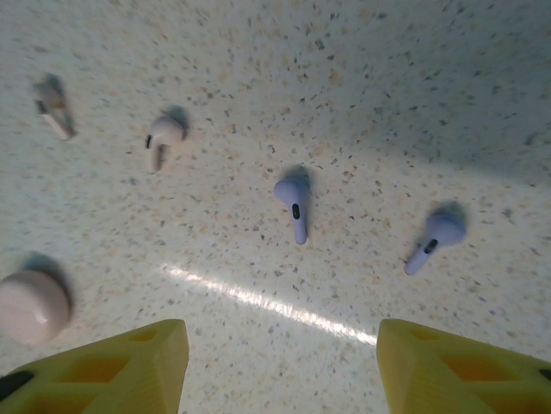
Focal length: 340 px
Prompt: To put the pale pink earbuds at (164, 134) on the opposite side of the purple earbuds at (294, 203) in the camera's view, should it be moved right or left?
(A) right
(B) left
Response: A

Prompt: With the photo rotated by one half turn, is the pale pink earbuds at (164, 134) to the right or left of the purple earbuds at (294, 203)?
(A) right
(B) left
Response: A

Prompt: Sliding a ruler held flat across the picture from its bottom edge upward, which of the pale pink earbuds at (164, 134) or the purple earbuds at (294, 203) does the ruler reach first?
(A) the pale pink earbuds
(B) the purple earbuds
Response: B

